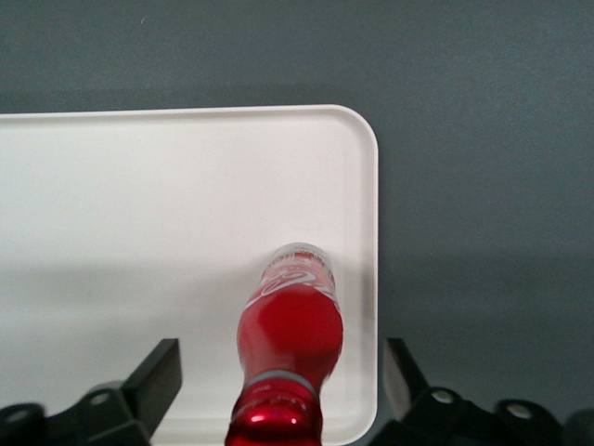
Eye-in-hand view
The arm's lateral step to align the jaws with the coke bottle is 0.005m right.
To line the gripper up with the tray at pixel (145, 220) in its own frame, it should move 0.113m left and 0.039m up.
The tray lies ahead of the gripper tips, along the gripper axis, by 0.130m.
